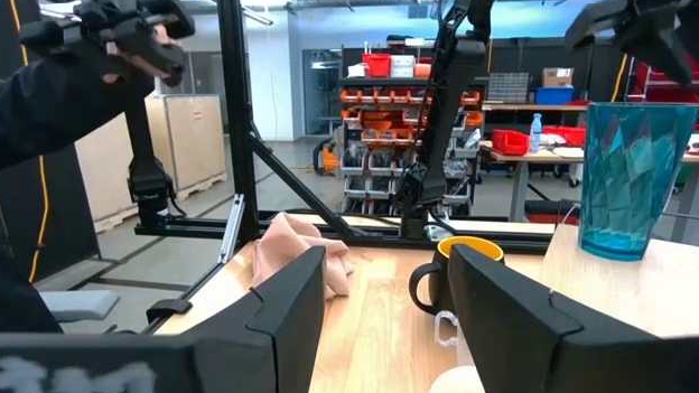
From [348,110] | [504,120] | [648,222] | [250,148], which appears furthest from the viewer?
[504,120]

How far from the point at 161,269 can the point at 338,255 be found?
243.7 cm

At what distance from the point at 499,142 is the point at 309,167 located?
9.700 feet

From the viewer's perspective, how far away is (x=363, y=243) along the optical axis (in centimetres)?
76.5

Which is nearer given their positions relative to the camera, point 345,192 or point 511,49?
point 345,192

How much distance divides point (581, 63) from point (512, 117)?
3.157 feet

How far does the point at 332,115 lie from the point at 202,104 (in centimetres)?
207.9

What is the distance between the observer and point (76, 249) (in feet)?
8.449

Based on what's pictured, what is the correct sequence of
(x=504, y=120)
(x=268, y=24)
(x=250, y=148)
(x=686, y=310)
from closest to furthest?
(x=686, y=310) < (x=250, y=148) < (x=504, y=120) < (x=268, y=24)

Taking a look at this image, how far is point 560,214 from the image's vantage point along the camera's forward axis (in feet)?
8.438

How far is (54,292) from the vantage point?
0.856 m

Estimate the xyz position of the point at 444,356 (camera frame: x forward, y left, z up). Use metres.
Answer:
(0.449, -0.118, -0.200)

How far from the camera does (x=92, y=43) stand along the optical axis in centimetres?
42.9

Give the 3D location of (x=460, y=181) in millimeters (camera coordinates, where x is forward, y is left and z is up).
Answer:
(2299, -708, 92)

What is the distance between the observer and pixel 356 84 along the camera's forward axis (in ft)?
7.517

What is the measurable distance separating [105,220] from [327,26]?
376.7cm

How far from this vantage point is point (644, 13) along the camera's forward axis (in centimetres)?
34.7

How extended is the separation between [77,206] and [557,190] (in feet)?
13.540

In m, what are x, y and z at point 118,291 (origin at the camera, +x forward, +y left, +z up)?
(2.325, 1.490, -0.614)

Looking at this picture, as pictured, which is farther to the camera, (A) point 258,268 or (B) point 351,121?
(B) point 351,121

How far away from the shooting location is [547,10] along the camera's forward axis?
14.316ft

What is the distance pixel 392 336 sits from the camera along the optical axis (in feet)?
1.601
